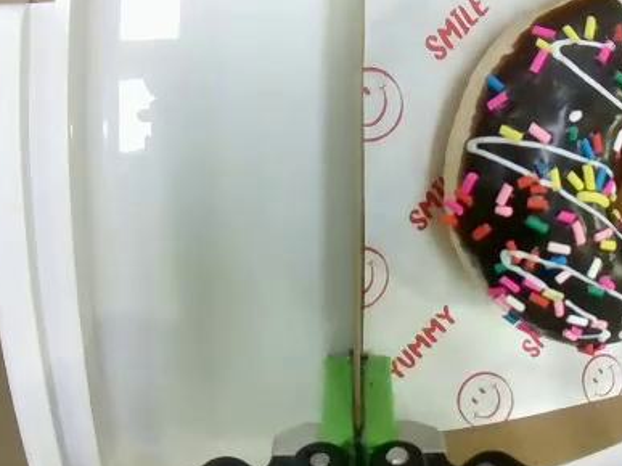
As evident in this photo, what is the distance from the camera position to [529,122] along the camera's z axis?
126 mm

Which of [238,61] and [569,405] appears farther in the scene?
[569,405]

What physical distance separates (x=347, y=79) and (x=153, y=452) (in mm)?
118

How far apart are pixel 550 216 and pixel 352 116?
55 millimetres

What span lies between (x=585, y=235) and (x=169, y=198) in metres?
0.102

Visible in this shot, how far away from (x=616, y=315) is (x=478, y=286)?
4.1 cm

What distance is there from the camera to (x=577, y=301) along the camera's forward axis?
0.442 ft

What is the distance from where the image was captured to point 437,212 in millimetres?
155

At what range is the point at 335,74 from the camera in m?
0.142

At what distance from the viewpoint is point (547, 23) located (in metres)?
0.123

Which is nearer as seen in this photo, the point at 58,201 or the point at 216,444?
the point at 58,201

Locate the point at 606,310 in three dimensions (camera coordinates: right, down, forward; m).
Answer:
(0.074, 0.020, 0.134)

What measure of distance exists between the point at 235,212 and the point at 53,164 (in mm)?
47

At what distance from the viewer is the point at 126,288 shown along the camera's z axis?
0.146 m

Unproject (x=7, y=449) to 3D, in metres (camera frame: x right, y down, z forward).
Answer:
(-0.092, 0.066, 0.153)

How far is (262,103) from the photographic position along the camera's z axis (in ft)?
0.459

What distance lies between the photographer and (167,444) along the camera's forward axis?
6.32 inches

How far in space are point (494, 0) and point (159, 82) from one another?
8.9 cm

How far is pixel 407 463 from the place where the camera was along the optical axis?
0.323 feet

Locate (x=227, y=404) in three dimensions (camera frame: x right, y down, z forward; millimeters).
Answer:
(-24, 49, 161)
